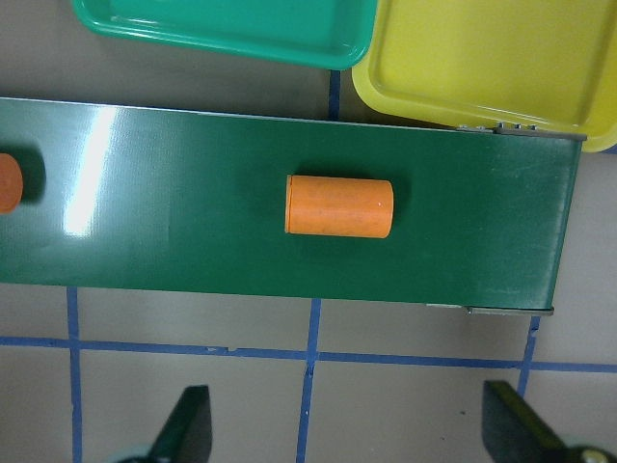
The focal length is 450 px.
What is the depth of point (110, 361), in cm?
46.7
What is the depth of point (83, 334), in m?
0.459
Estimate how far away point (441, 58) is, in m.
0.412
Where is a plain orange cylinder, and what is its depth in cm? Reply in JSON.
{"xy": [333, 206], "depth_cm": 33.2}
